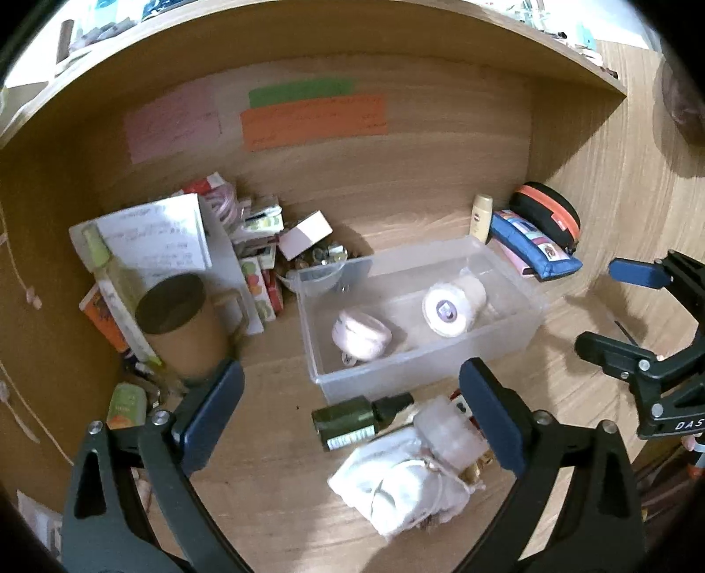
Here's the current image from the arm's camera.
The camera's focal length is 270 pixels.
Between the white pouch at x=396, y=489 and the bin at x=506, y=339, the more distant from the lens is the bin.
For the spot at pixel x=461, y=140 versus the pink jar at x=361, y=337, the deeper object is the spot at pixel x=461, y=140.
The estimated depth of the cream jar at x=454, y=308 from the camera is 28.8 cm.
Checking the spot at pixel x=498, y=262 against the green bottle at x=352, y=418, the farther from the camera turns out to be the spot at pixel x=498, y=262.
